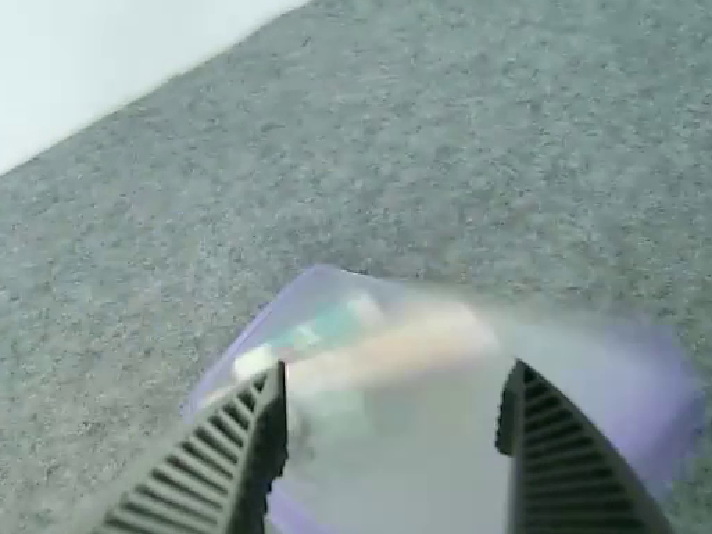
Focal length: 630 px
Q1. Depth estimate for the point at (704, 24), please.
[1] 47.1 cm
[2] 14.1 cm
[3] 25.8 cm
[4] 7.7 cm
A1. [1] 47.1 cm

Q2. What depth does the camera see the point at (287, 160) at?
[1] 43.1 cm
[2] 94.4 cm
A2. [1] 43.1 cm

Q3. Which of these two is further from the camera: the point at (14, 297), the point at (535, 79)?
[1] the point at (535, 79)
[2] the point at (14, 297)
A3. [1] the point at (535, 79)

Q4. If I'm looking through this camera, how far away is the point at (525, 515)?
[1] 5.9 cm
[2] 8.8 cm
A4. [2] 8.8 cm

